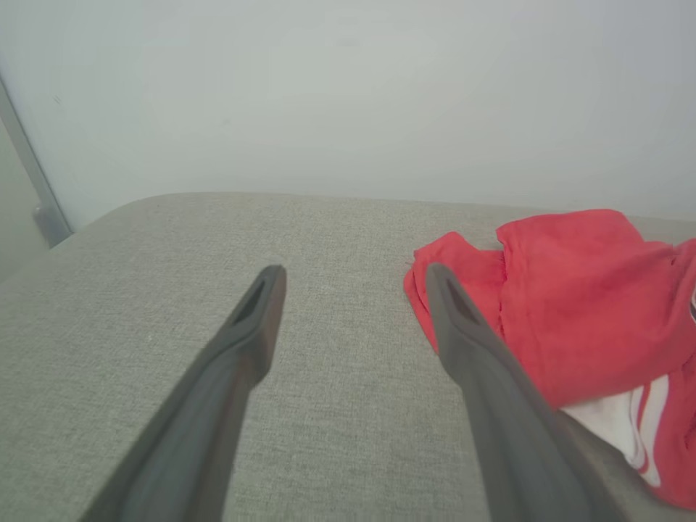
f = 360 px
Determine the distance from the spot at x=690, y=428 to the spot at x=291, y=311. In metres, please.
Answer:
0.241 m
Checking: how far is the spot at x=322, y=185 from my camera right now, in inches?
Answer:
24.3 in
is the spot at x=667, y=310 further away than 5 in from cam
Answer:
yes
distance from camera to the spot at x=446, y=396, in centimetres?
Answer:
20.3 cm
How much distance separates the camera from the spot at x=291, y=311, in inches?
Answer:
10.4 in
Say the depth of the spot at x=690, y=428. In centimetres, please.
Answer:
16.5 cm
